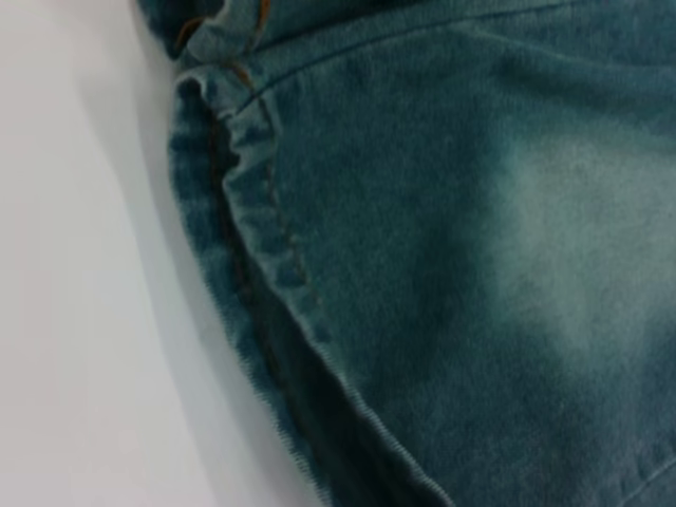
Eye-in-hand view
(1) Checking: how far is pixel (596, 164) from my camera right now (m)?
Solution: 0.258 m
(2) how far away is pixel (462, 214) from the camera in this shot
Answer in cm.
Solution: 22.2 cm
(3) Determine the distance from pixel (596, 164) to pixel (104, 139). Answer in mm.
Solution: 187 mm
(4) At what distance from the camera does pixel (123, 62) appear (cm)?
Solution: 17.8 cm
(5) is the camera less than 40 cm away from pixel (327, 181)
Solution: yep
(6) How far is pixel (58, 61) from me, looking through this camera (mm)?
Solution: 169 mm
